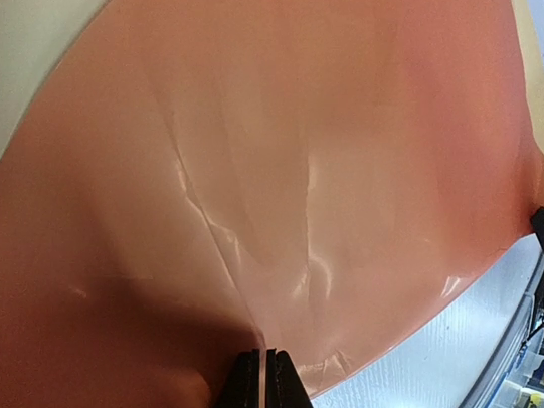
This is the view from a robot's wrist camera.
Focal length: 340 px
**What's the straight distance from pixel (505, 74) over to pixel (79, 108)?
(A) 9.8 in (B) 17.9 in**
(A)

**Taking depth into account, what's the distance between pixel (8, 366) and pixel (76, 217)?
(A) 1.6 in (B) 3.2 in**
(A)

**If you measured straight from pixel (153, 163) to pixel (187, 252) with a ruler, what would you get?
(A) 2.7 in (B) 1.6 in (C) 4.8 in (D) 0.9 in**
(D)

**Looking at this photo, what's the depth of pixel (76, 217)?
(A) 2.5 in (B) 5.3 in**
(A)

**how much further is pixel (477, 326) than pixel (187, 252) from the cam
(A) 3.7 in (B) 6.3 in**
(B)

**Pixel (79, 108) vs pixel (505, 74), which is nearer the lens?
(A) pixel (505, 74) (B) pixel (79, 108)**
(B)

